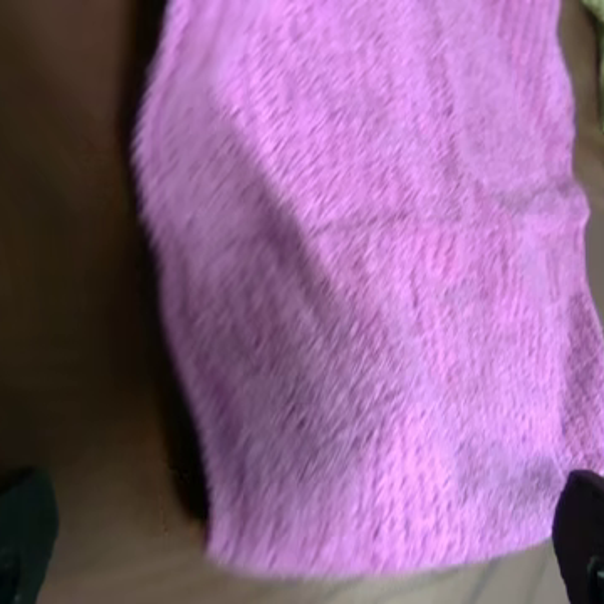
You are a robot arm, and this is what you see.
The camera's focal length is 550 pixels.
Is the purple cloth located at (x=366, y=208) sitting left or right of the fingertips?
right
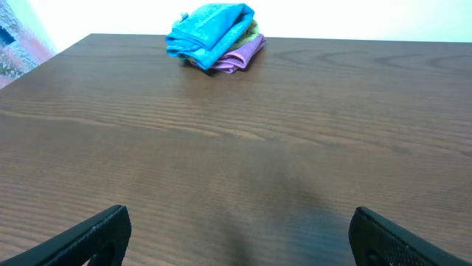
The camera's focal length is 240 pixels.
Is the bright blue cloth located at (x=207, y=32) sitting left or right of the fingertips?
left
